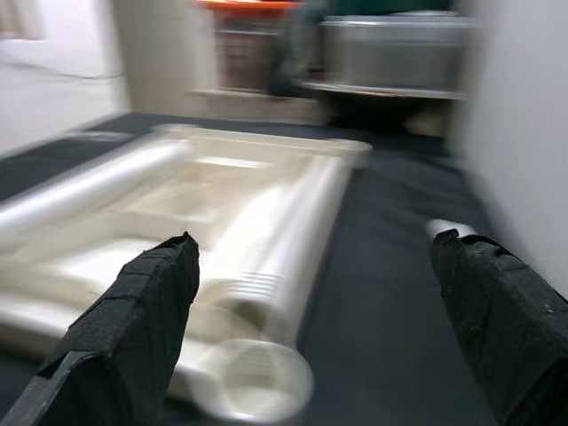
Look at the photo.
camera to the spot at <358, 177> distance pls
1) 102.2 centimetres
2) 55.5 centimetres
2)

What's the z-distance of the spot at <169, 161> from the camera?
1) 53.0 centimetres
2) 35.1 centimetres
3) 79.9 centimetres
1)

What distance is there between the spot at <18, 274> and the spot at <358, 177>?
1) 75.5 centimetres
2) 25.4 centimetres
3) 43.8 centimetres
3)

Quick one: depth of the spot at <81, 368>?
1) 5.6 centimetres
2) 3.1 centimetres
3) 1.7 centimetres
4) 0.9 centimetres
1)

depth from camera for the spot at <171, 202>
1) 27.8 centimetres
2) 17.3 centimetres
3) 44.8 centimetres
3)

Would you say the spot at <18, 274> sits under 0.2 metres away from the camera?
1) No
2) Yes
1)

